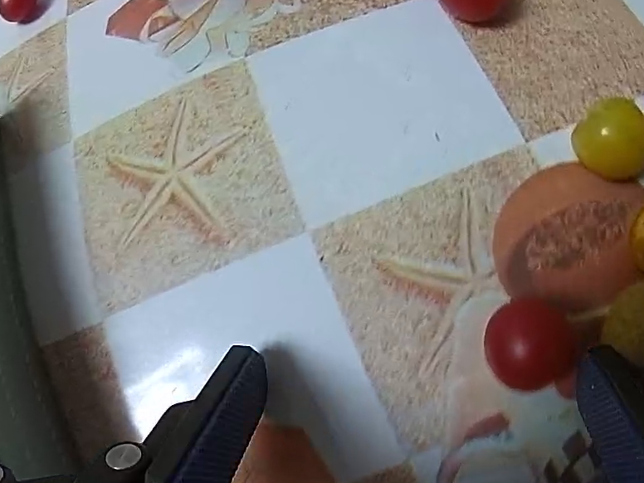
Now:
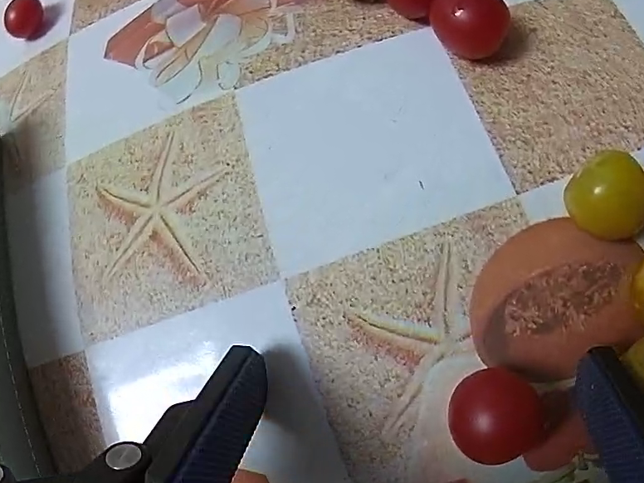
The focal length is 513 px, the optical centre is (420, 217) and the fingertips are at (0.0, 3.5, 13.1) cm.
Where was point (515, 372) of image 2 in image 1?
[541, 303]
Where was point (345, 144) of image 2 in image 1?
[360, 102]
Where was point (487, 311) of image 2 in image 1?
[509, 250]
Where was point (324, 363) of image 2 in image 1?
[356, 309]
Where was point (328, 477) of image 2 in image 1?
[367, 424]
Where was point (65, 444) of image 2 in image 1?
[84, 421]
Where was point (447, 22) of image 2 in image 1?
out of view
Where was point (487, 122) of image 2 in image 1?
[493, 78]
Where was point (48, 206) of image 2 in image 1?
[55, 182]
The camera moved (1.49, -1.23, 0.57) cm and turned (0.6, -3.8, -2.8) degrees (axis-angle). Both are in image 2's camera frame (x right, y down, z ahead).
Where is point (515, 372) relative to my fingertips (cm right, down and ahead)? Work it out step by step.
Same point in image 1: (541, 303)
Lens distortion: small
Corrected for the turn = (541, 303) rotated by (-0.6, 3.8, 2.8) degrees = (573, 317)
Shift in x = 573 - 515 = 58 px
Pixels from centre = 573 - 420 = 153 px
Depth = (focal length · move right - pixels from centre · move ahead) / shift = (513 · 1.49 - 153 · 0.57) / 58 = (764.37 - 87.21) / 58 = 677.16 / 58 = 11.7 cm
Right of the camera ≈ 2.3 cm
Down from the camera ≈ 3.7 cm
Offset = (right, down, depth) - fingertips = (2.3, 3.7, 11.7) - (0.0, 3.5, 13.1) = (2.3, 0.2, -1.4) cm
Would the fingertips close on that exact spot? maybe
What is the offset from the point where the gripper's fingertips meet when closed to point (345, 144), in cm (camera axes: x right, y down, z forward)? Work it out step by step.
Same point in image 1: (360, 102)
Lens distortion: small
Corrected for the turn = (360, 102) rotated by (-0.6, 3.8, 2.8) degrees = (400, 106)
Shift in x = 400 - 345 = 55 px
Pixels from centre = 400 - 420 = -20 px
Depth = (focal length · move right - pixels from centre · move ahead) / shift = (513 · 1.49 - (-20) · 0.57) / 55 = (764.37 - (-11.4)) / 55 = 775.77 / 55 = 14.1 cm
Right of the camera = (x - centre x) · depth / focal length = (345 - 420) · 14.1 / 513 = -2.1 cm
Down from the camera = (y - centre y) · depth / focal length = (144 - 217) · 14.1 / 513 = -2.0 cm
Offset = (right, down, depth) - fingertips = (-2.1, -2.0, 14.1) - (0.0, 3.5, 13.1) = (-2.1, -5.5, 1.0) cm
Would the fingertips close on that exact spot? no
